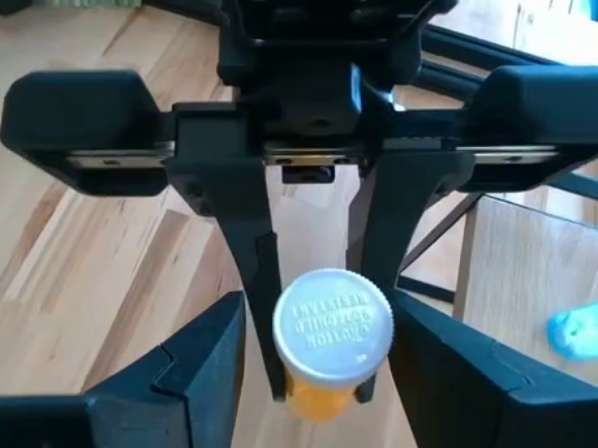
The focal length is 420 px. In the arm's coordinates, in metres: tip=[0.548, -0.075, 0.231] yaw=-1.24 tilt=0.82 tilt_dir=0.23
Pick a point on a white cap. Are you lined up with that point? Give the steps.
White cap: at (331, 317)
Spot straight below the gripper: (321, 306)
Gap right in the image ≈ -0.002 m
Gap up in the image ≈ -0.008 m
Image right, in the arm's axes = (cos(yaw), sin(yaw)) = (cos(-1.24), sin(-1.24)) = (0.325, -0.946)
Image up, in the arm's axes = (-sin(yaw), cos(yaw)) = (0.946, 0.325)
Move = gap right × image right + gap up × image up = -0.002 × (0.325, -0.946) + (-0.008) × (0.946, 0.325) = (-0.008, -0.001) m
Goal = tip + move = (0.548, -0.075) + (-0.008, -0.001) = (0.540, -0.076) m
Distance to move = √((-0.008)² + (-0.001)²) = 0.008 m
Lined up (within 0.02 m)? 0.008 < 0.02, so yes
